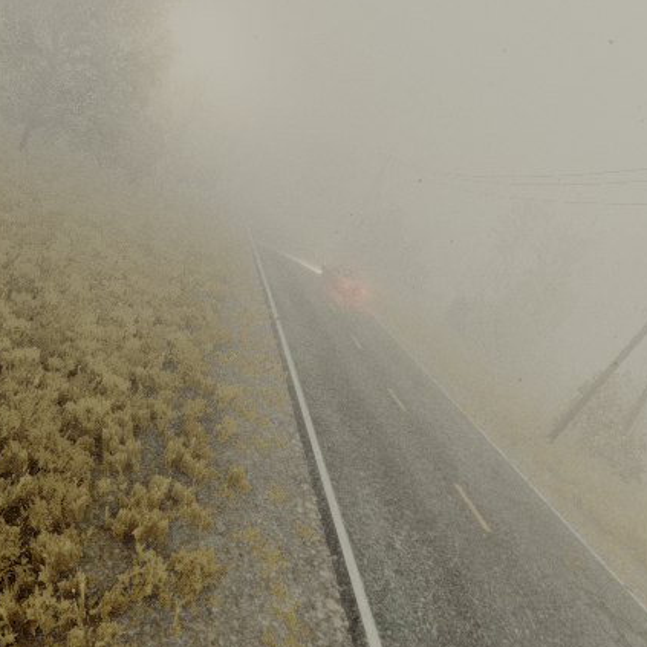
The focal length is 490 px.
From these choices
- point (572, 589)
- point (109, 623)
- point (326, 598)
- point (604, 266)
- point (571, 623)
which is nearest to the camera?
point (109, 623)

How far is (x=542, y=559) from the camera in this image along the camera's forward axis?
33.7ft

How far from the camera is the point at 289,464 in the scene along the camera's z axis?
9409 millimetres

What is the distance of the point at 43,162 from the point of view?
2557 centimetres

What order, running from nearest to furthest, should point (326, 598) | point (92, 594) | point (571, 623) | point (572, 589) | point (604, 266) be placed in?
point (92, 594) < point (326, 598) < point (571, 623) < point (572, 589) < point (604, 266)

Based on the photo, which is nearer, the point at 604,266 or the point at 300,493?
the point at 300,493

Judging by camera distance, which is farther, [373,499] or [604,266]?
[604,266]

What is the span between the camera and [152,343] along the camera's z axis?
10.5 metres

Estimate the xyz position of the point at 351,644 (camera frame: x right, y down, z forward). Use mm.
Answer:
(316, 3986, 6106)

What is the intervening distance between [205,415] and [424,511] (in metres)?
4.67

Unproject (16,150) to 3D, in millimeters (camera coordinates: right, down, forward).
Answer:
(-16418, -9199, 24641)

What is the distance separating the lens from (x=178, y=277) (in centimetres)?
1694

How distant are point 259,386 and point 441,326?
27.0m

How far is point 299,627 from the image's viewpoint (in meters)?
6.00

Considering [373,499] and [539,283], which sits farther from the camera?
[539,283]

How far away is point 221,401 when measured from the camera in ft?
33.0

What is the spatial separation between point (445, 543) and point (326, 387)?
5.60 metres

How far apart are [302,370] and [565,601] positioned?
25.9 feet

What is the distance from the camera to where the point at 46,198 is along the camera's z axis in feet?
60.0

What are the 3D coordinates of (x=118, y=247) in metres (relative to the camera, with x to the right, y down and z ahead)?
(-7.22, -2.67, 16.54)

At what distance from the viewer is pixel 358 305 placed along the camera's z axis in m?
29.6

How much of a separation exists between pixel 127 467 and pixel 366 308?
23.8 m
